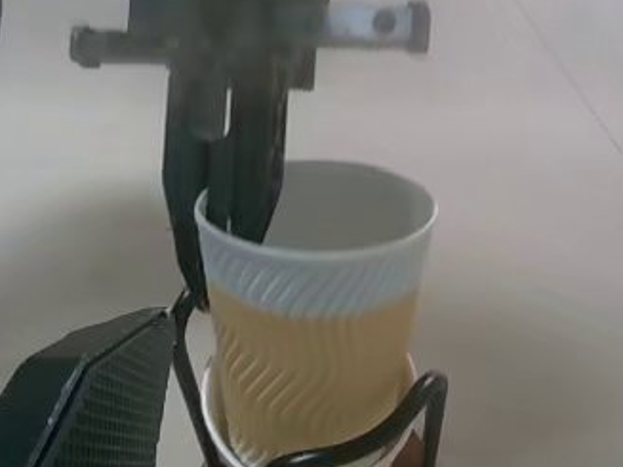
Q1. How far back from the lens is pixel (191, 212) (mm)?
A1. I'd say 228 millimeters.

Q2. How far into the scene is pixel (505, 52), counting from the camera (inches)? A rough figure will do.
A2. Estimated at 21 inches.

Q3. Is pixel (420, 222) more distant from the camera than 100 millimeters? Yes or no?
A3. yes

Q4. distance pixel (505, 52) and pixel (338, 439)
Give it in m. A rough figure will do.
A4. I get 0.37 meters.

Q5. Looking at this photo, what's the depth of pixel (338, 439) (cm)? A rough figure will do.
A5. About 24 centimeters.

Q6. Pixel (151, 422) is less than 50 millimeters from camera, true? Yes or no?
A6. no

